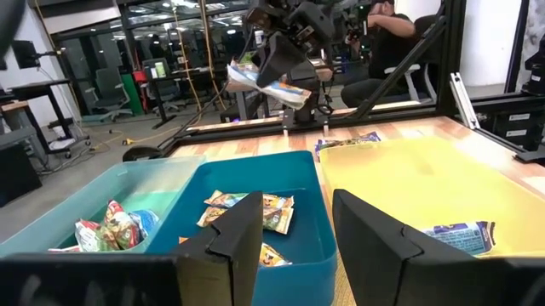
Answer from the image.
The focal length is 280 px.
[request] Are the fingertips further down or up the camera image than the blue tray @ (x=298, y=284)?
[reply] up
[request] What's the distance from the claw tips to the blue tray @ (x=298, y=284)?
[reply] roughly 0.151 metres
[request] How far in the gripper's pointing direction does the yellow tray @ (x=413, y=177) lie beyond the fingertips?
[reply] roughly 0.319 metres
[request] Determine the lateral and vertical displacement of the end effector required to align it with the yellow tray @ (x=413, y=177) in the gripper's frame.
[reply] right 0.218 metres; down 0.133 metres
